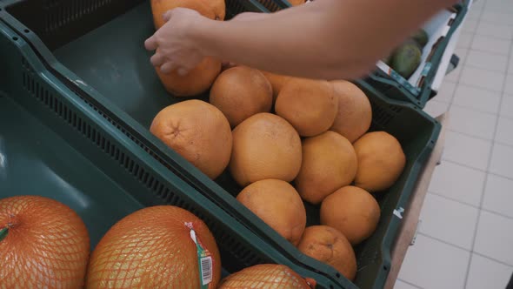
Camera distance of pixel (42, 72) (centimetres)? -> I'd say 88.6cm.
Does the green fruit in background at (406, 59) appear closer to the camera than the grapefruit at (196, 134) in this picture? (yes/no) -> no
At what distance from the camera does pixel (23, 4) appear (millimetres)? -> Somewhere near 962mm.
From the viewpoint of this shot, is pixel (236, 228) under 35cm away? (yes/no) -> no
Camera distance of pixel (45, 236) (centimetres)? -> Looks like 71.6cm.
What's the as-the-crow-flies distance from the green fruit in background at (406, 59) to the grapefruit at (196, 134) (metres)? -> Close to 0.633m.
